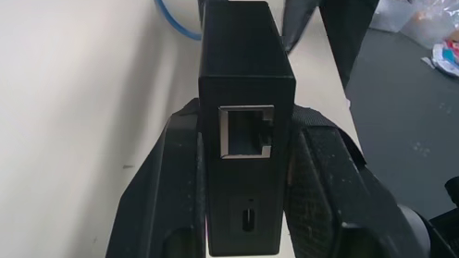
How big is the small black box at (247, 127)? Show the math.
Real span ≈ 7.0 cm
Edge pixels: (247, 2), (247, 254)
Span in pixels = 254 − 2 = 252 px
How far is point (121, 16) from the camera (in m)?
0.324
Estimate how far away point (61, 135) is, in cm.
21.0
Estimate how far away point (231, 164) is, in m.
0.081
